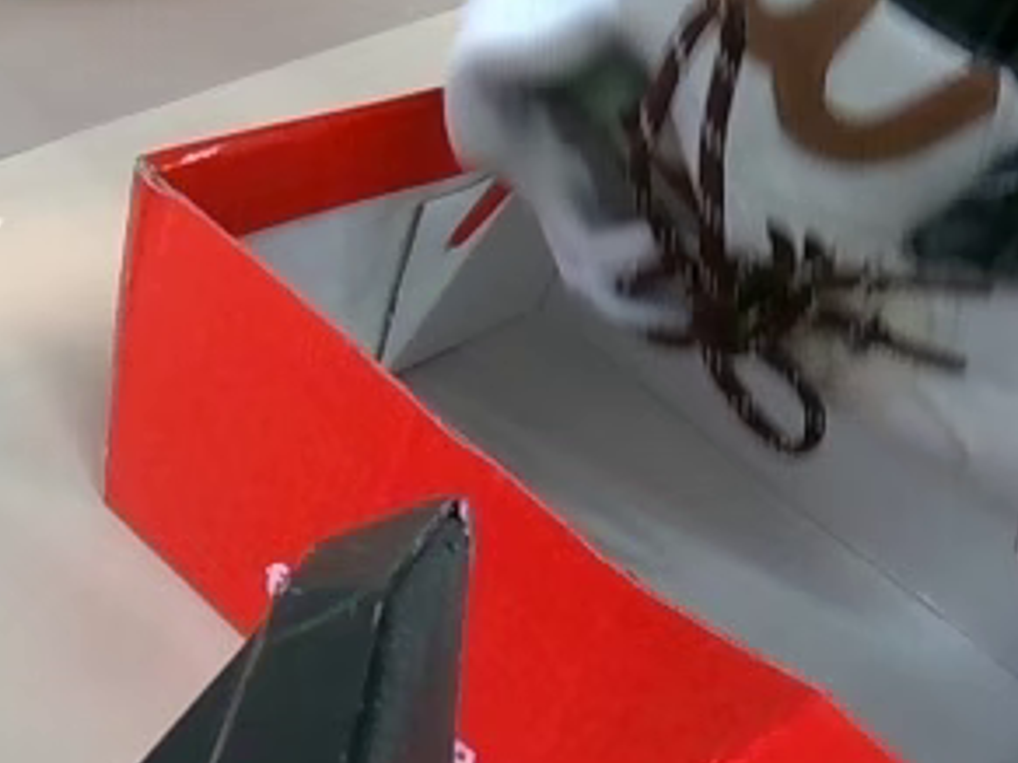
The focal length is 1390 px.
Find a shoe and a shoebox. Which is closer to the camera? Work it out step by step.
Shoe: at (725, 127), depth ≈ 26.0 cm
Shoebox: at (757, 757), depth ≈ 19.4 cm
Compare the depths: 19.4 < 26.0
Closer: shoebox
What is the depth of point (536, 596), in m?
0.207
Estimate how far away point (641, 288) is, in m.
0.285
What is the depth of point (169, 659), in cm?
24.0
